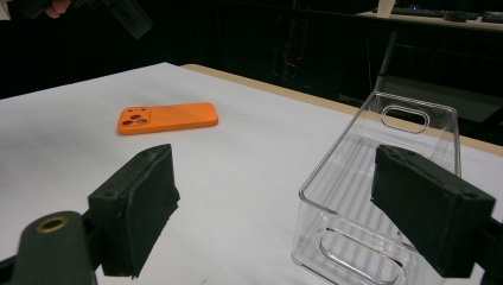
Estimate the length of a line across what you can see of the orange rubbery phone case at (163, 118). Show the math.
True size ≈ 14.7 cm
Edge pixels: (119, 121), (216, 115)
Apparent size = sqrt((216 - 119)^2 + (121 - 115)^2) = 97 px
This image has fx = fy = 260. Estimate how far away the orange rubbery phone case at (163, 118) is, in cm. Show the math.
Distance from the camera = focal length * true size / apparent size = 260 * 14.7 / 97 = 39.4 cm
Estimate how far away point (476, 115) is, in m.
1.40
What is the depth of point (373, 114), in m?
0.37
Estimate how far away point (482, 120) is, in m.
1.40
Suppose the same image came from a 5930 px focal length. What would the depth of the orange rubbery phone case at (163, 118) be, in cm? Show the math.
Distance from the camera = focal length * true size / apparent size = 5930 * 14.7 / 97 = 898.7 cm
